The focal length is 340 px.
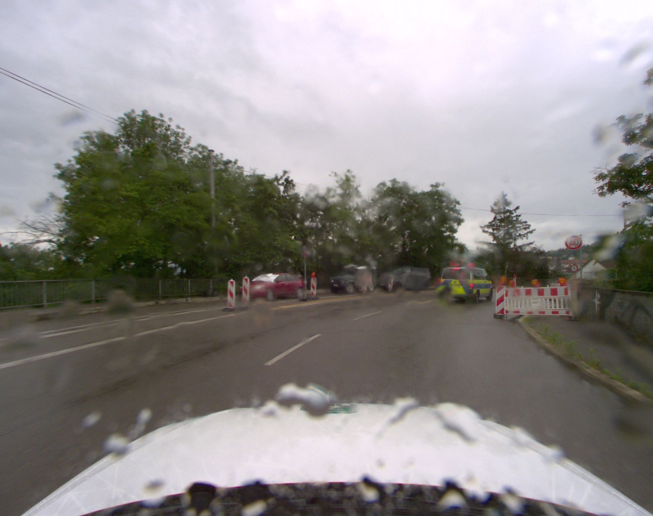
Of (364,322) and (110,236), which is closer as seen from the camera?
(364,322)

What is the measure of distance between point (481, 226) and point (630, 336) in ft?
148

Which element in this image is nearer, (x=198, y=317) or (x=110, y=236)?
(x=198, y=317)

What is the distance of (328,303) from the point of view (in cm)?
1733

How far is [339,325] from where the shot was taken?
10.0m

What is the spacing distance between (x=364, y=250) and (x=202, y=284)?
59.8 feet

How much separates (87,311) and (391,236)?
24.9 metres

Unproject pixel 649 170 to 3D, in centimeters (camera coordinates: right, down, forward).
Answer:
(1522, -405, 1655)

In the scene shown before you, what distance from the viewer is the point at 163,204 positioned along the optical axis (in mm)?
18244

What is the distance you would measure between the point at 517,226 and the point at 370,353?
151 ft

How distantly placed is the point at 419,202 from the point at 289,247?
14.8 meters

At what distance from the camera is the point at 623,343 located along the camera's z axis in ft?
23.1

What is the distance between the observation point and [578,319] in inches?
417

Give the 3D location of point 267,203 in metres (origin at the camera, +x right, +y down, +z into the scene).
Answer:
(-4.11, -3.73, 24.03)

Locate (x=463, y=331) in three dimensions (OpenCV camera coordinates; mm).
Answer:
(3736, 1991, 9387)

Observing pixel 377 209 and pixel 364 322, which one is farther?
pixel 377 209

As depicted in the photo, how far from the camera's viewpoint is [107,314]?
11945 mm

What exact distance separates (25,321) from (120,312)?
2.87 meters

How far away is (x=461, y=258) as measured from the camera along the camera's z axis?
3830 centimetres

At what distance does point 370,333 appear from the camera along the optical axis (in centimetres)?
888

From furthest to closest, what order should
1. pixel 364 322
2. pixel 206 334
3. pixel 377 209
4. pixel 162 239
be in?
pixel 377 209, pixel 162 239, pixel 364 322, pixel 206 334

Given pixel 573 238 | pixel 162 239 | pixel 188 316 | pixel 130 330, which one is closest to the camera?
pixel 130 330

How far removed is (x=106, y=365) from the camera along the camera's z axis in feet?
18.2
